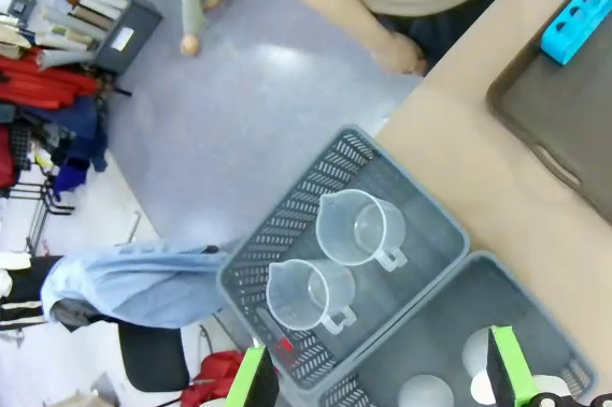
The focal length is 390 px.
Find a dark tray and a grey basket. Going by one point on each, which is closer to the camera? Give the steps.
Dark tray: pixel (600, 118), depth ≈ 45.9 cm
Grey basket: pixel (435, 245), depth ≈ 55.5 cm
Depths: 45.9 < 55.5
Closer to the camera: dark tray
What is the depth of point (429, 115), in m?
0.563
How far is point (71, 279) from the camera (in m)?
1.164
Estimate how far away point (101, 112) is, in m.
2.258
